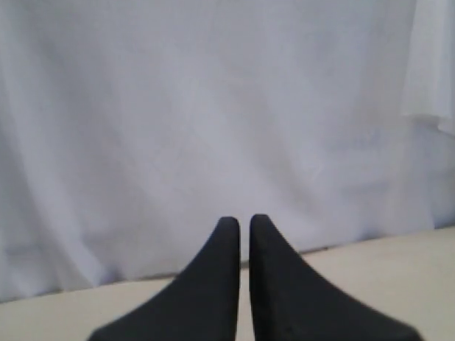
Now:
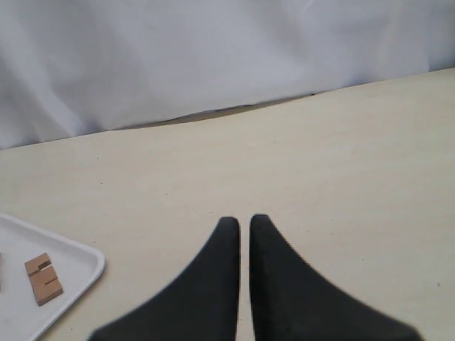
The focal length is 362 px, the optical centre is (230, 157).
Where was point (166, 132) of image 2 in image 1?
hidden
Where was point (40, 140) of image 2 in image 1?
[62, 289]
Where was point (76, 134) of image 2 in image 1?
[98, 284]
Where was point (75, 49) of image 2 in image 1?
[108, 209]
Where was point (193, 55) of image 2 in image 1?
[213, 214]
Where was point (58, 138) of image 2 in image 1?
[80, 287]
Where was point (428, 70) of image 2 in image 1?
[433, 227]
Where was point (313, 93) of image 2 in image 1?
[326, 247]
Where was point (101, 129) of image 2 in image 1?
[123, 278]
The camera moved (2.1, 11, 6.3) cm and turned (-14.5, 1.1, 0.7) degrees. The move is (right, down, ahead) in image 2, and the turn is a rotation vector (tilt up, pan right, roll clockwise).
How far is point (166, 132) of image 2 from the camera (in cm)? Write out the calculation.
Match in image 1: hidden, so can't triangulate
Estimated depth ≈ 67.4 cm
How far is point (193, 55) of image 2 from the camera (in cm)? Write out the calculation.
Match in image 1: (213, 214)
Lens distortion: small
Corrected for the turn = (213, 214) rotated by (14.5, -1.1, -0.7) degrees = (206, 122)
Shift in y = 122 - 55 = 67 px
Pixels from centre = 122 - 157 = -35 px
Depth = (focal length * move down - pixels from centre * move ahead) / shift = (362 * 11 - (-35) * 6.3) / 67 = (3982 - (-220.5)) / 67 = 4202.5 / 67 = 62.7 cm
